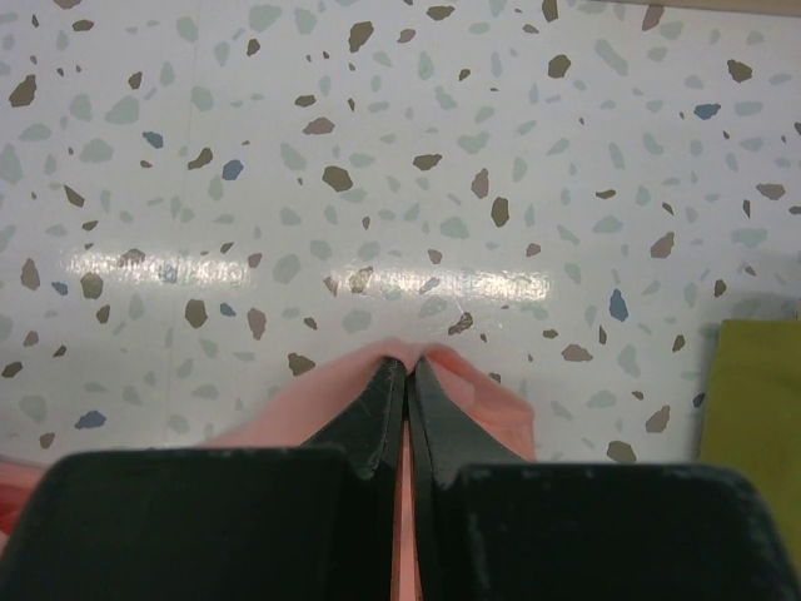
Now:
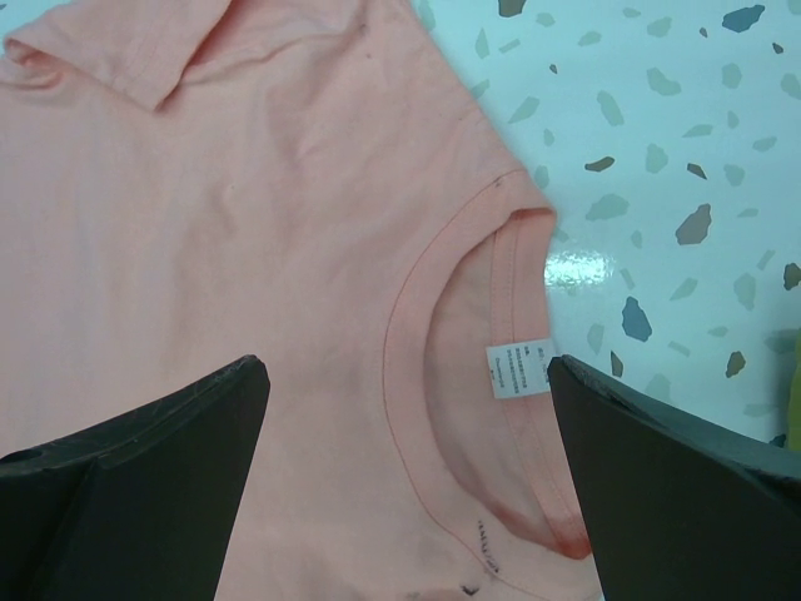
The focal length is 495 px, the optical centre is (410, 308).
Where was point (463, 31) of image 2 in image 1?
[521, 82]
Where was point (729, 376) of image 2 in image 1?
[674, 351]
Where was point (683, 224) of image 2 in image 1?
[656, 244]
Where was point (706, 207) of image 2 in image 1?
[671, 234]
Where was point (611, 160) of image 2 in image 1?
[613, 192]
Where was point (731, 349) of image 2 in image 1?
[677, 333]
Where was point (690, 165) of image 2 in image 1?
[663, 204]
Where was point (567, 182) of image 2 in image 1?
[582, 203]
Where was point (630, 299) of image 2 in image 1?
[616, 291]
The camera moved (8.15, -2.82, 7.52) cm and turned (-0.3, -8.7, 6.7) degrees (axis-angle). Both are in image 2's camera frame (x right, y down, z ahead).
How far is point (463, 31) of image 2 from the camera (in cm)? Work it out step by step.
Same point in image 1: (521, 82)
Lens distortion: small
Corrected for the turn = (521, 82) rotated by (0.3, 8.7, -6.7) degrees = (574, 53)
Disparity in x = 574 - 463 = 111 px
Pixels from centre = 574 - 410 = 164 px
Depth = (focal length × move right - pixels from centre × move ahead) / disparity = (495 × 8.15 - 164 × 7.52) / 111 = (4034.25 - 1233.28) / 111 = 2800.97 / 111 = 25.2 cm
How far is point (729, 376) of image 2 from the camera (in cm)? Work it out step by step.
Same point in image 1: (674, 351)
Lens distortion: small
Corrected for the turn = (674, 351) rotated by (0.3, 8.7, -6.7) degrees = (783, 314)
Disparity in y = 314 - 376 = -62 px
Pixels from centre = 314 - 308 = 6 px
Depth = (focal length × move down - pixels from centre × move ahead) / disparity = (495 × (-2.82) - 6 × 7.52) / (-62) = (-1395.9 - 45.12) / (-62) = -1441.02 / (-62) = 23.2 cm
